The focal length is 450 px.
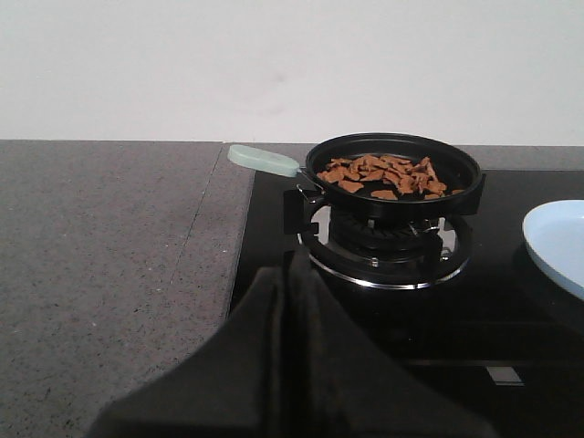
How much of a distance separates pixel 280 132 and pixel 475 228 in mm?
336

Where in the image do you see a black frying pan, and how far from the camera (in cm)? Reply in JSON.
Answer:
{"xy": [394, 175], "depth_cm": 44.2}

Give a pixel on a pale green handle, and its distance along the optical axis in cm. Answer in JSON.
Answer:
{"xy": [264, 160], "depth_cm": 38.1}

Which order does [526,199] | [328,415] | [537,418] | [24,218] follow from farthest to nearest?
[526,199] > [24,218] > [537,418] > [328,415]

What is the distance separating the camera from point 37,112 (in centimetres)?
69.1

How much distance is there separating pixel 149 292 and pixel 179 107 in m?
0.366

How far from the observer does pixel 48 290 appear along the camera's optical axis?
40.2 centimetres

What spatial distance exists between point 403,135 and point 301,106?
0.730 ft

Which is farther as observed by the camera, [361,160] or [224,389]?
[361,160]

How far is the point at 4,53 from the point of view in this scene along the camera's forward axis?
64.7 centimetres

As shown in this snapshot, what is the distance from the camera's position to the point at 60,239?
0.471 m

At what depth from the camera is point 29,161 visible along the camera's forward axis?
642mm

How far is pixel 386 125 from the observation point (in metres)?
0.701

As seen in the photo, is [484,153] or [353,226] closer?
[353,226]

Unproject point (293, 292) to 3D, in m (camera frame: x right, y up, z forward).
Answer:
(0.000, -0.024, 0.116)

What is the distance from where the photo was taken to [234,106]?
2.252 feet

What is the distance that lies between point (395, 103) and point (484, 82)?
131mm

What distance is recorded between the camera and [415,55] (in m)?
0.647

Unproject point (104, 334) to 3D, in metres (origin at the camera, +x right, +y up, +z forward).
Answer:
(-0.150, -0.108, 0.358)
